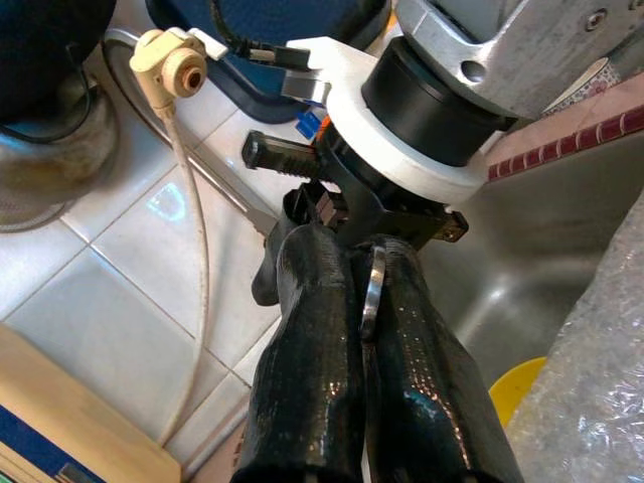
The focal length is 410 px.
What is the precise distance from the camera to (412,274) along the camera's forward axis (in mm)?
77

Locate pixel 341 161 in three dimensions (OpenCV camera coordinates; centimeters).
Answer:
(0.5, -2.8, 13.9)

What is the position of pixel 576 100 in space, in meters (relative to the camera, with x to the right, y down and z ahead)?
(0.288, -0.164, 0.461)

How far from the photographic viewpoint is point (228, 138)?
1.846 ft

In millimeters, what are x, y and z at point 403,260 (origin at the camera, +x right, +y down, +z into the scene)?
(15, 4, 81)

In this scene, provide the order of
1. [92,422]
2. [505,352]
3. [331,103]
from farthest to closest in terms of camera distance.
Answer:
[505,352] → [92,422] → [331,103]

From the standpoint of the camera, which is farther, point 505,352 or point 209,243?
point 209,243

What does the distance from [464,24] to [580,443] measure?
12.0 cm

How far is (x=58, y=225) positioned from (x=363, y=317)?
54.2cm

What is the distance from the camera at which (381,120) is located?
0.426 ft

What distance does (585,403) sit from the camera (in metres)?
0.119

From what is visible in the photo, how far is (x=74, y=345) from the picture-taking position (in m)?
0.481

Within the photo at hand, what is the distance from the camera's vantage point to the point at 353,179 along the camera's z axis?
0.136 metres

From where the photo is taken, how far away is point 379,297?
0.230 feet

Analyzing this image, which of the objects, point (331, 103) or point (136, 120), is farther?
point (136, 120)

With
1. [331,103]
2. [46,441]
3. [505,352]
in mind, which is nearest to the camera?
[331,103]

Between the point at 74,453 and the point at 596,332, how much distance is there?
0.380m

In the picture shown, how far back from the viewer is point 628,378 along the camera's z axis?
0.115 meters

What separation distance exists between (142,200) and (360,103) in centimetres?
46.3

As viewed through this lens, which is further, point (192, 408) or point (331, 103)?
point (192, 408)

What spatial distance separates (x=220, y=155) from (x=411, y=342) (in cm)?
53.6

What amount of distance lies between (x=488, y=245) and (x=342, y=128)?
1.402 ft

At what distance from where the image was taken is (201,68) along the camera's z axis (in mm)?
367
